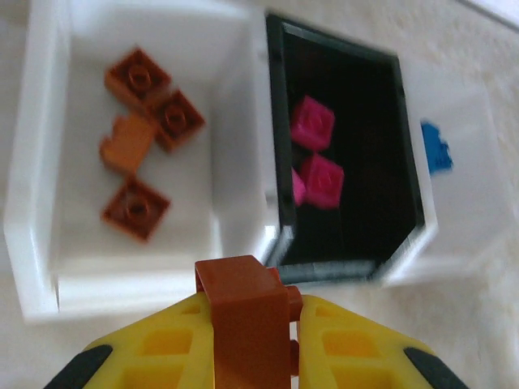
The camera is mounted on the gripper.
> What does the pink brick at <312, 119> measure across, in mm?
Around 36 mm, I'd say.
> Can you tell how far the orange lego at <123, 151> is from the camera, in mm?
Depth: 189 mm.
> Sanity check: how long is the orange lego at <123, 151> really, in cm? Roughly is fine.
It's about 4 cm long.
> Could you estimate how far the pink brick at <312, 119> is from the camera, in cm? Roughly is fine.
I'd estimate 27 cm.
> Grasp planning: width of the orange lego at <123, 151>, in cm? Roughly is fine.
About 2 cm, judging by the image.
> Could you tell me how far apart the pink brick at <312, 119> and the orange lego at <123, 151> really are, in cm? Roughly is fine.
My estimate is 16 cm.
